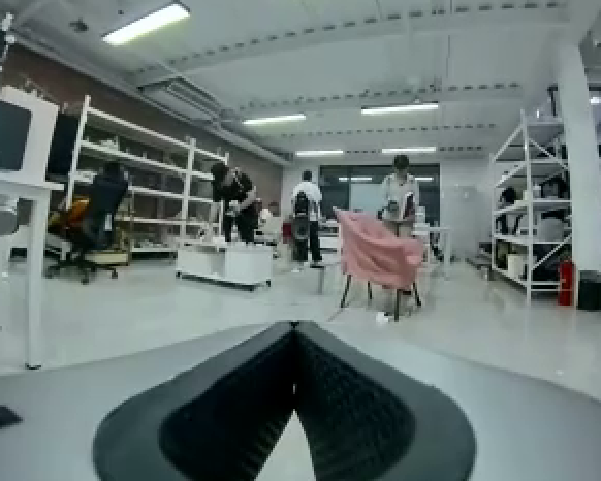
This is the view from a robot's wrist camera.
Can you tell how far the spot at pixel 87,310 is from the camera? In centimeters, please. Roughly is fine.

Roughly 191 cm.

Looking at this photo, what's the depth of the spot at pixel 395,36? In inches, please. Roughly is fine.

That's 107 in.

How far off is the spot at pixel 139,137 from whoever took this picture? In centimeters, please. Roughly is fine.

Looks like 414 cm.

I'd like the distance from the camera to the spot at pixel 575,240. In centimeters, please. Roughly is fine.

250 cm or so.

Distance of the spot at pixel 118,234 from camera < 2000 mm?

no

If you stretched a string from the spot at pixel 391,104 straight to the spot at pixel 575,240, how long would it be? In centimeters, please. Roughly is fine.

They're about 307 cm apart.

